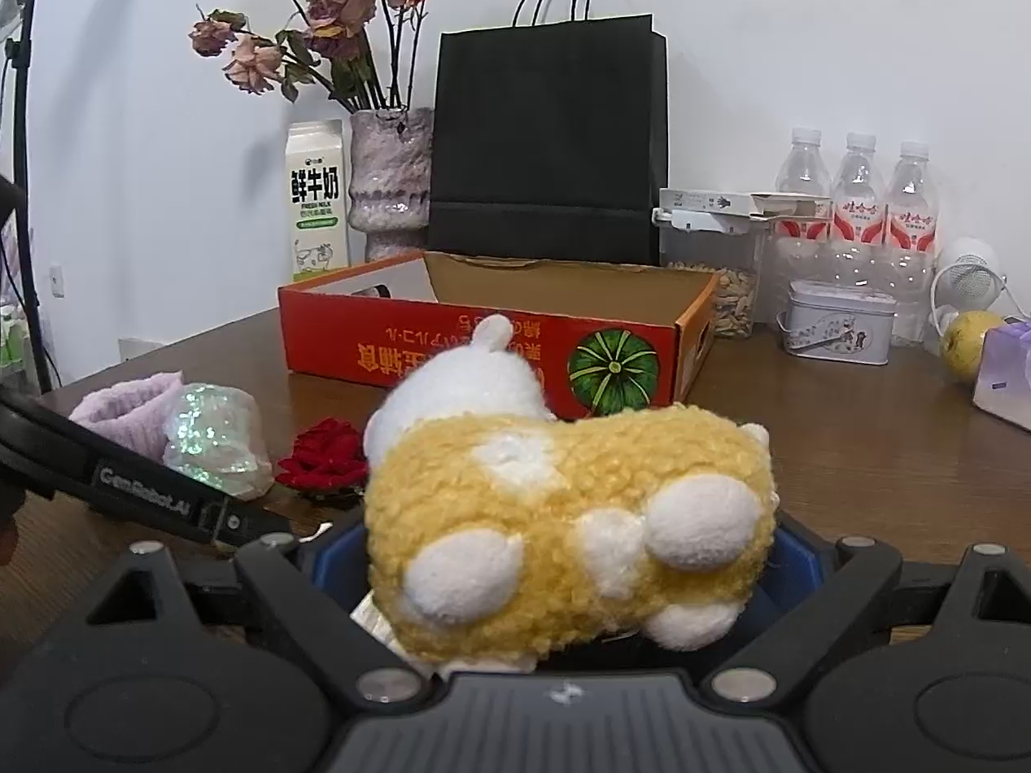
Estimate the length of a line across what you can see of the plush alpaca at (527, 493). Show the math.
True size ~ 8.1 cm
Edges: (365, 497), (776, 489)
Size in the image = sqrt((776 - 365)**2 + (497 - 489)**2) = 411 px
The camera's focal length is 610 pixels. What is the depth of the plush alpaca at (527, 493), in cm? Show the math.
Distance = focal length * true size / size in the image = 610 * 8.1 / 411 = 12.0 cm
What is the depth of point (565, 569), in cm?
10.7
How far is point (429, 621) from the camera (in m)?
0.10
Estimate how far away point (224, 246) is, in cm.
94.4
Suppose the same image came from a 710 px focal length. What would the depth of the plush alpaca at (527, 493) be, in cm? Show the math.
Distance = focal length * true size / size in the image = 710 * 8.1 / 411 = 14.0 cm
